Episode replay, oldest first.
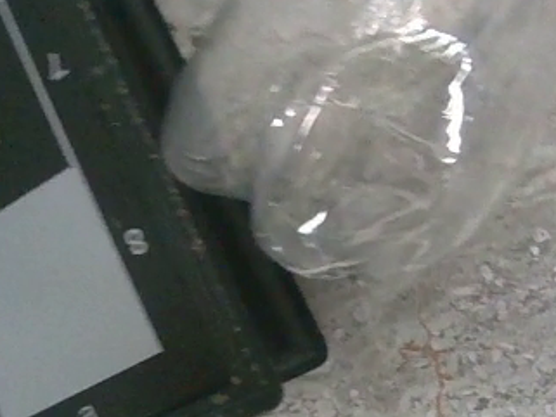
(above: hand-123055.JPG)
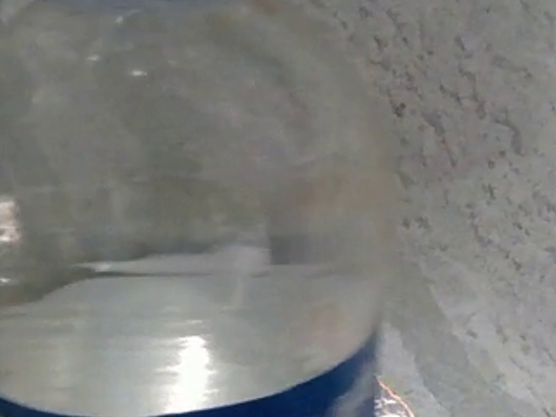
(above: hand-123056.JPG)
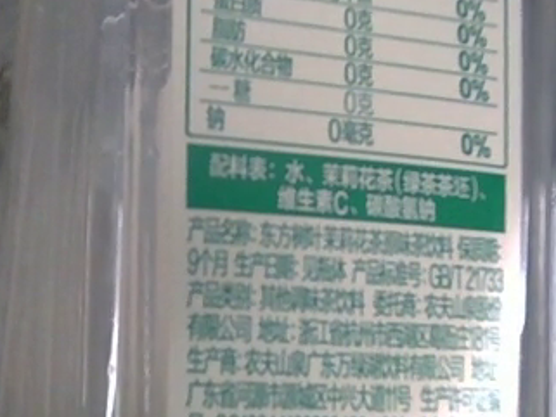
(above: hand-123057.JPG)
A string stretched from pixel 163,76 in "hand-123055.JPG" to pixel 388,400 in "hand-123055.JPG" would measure 91 mm.
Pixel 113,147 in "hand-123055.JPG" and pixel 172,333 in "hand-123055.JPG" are 37 mm apart.
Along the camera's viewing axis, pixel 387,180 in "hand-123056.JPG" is 129 mm out.
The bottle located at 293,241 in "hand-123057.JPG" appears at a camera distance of 64 mm.
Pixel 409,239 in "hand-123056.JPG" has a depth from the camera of 132 mm.
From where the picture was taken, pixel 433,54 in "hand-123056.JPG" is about 124 mm away.
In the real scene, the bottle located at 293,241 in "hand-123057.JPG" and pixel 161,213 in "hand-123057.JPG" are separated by 13 mm, point to point.
